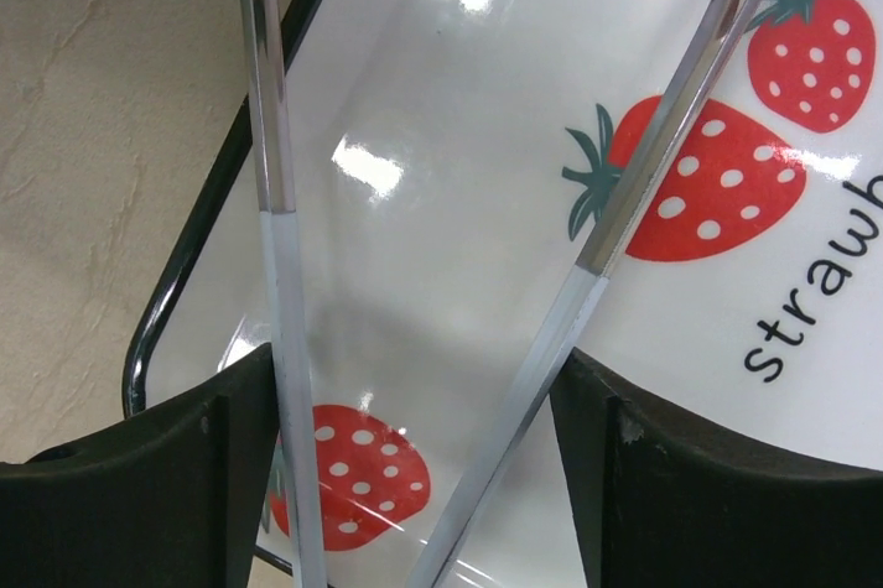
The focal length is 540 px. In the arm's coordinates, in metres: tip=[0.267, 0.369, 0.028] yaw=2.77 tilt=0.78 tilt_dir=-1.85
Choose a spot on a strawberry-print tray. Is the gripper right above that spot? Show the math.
Strawberry-print tray: pixel (473, 98)
Going straight down, the gripper lands at: (422, 346)
Gap right in the image ~ 0.015 m
Gap up in the image ~ 0.071 m
Image right, in the arm's axes = (cos(yaw), sin(yaw)) = (cos(2.77), sin(2.77)) = (-0.932, 0.363)
Image up, in the arm's axes = (-sin(yaw), cos(yaw)) = (-0.363, -0.932)
Move = gap right * image right + gap up * image up = 0.015 * (-0.932, 0.363) + 0.071 * (-0.363, -0.932) = (-0.040, -0.061) m
New position = tip + move = (0.267, 0.369) + (-0.040, -0.061) = (0.227, 0.308) m
Length of the move = sqrt((-0.040)**2 + (-0.061)**2) = 0.073 m
Lined up (within 0.02 m)? 0.073 >= 0.02, so no
